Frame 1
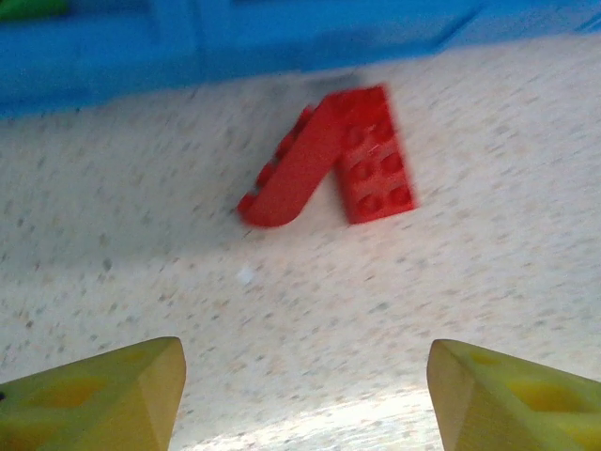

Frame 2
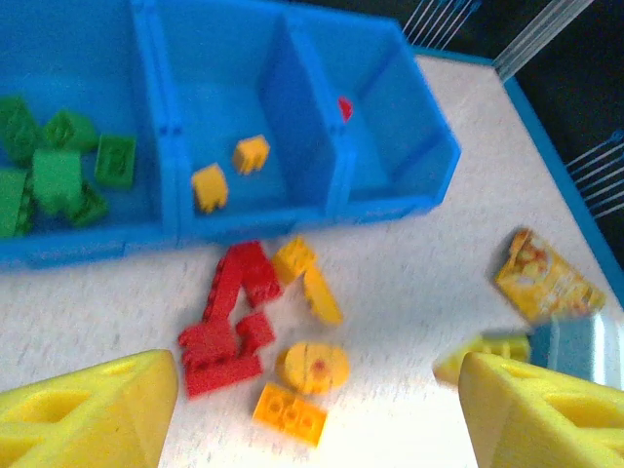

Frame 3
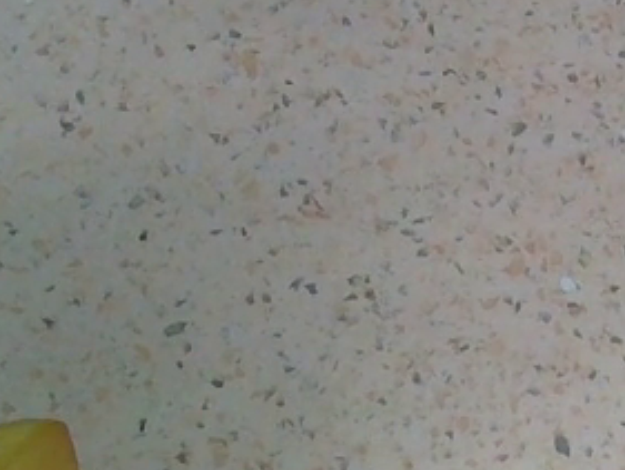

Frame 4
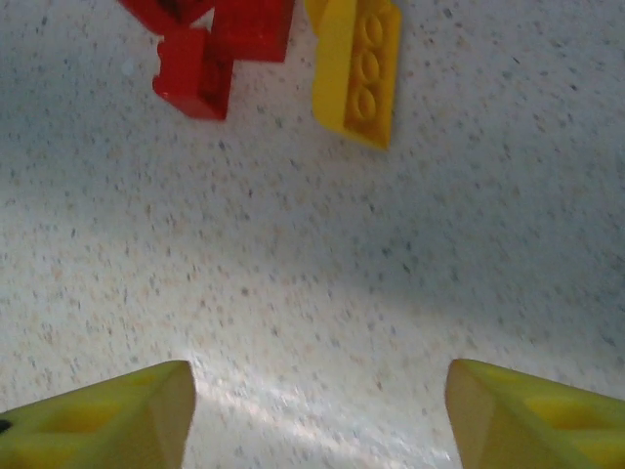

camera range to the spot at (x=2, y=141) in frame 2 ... 0.33 meters
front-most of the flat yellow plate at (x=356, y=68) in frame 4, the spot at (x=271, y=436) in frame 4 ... the flat yellow plate at (x=356, y=68) in frame 4
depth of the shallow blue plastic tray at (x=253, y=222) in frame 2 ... 0.35 meters
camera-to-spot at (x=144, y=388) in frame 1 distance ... 0.07 meters
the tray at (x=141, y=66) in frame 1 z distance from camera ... 0.13 meters
